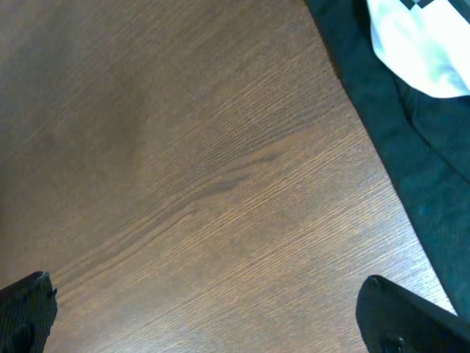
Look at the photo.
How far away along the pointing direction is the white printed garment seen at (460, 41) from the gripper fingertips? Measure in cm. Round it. around 19 cm
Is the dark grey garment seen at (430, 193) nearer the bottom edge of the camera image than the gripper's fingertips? no
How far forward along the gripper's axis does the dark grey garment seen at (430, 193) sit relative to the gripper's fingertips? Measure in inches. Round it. around 7 in
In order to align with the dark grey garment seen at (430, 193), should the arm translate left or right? right
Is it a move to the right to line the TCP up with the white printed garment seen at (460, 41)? yes
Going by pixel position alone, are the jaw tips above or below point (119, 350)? above
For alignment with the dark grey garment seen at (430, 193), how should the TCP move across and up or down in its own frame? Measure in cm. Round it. 19 cm to the right, then 6 cm down
